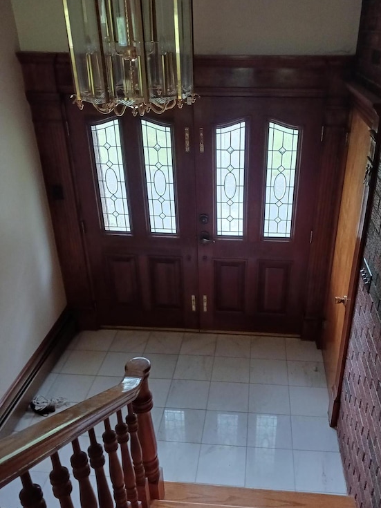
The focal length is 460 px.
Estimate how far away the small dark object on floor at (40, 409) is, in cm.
318.8
